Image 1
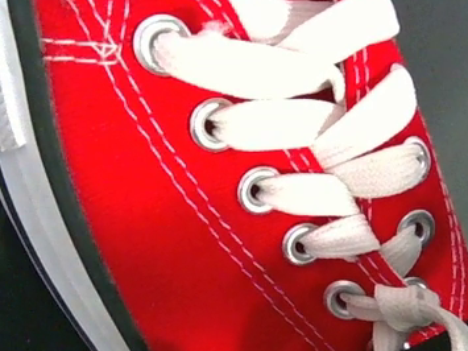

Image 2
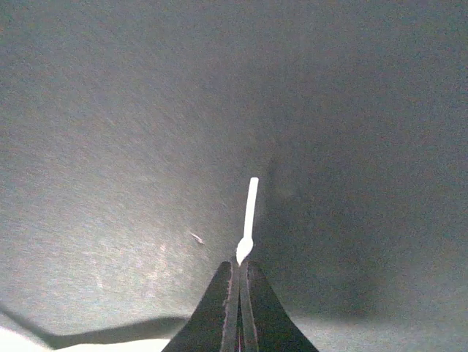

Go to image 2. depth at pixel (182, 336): 5.5 centimeters
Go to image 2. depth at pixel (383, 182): 9.3 centimeters
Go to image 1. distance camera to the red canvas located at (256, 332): 10.6 centimeters
